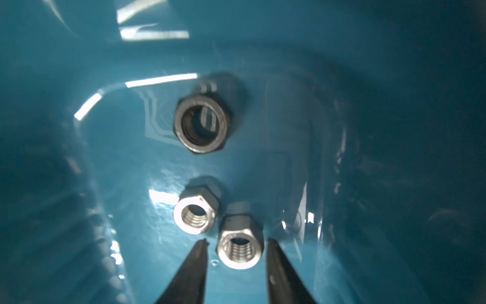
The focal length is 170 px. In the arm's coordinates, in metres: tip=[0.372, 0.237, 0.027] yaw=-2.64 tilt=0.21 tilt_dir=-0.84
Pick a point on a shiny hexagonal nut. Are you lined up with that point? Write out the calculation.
Shiny hexagonal nut: at (238, 229)
Where the gripper would land: (240, 249)
Offset right in the image ≈ -0.002 m
Offset up in the image ≈ 0.013 m
Image right, in the arm's axes = (cos(yaw), sin(yaw)) = (cos(-2.64), sin(-2.64)) = (-0.877, -0.481)
Image up, in the arm's axes = (-sin(yaw), cos(yaw)) = (0.481, -0.877)
Move = offset right × image right + offset up × image up = -0.002 × (-0.877, -0.481) + 0.013 × (0.481, -0.877) = (0.008, -0.010) m
Goal = tip + move = (0.372, 0.237) + (0.008, -0.010) = (0.380, 0.227) m
Length of the move = √(0.008² + (-0.010)²) = 0.013 m
Lined up (within 0.02 m)? 0.013 < 0.02, so yes
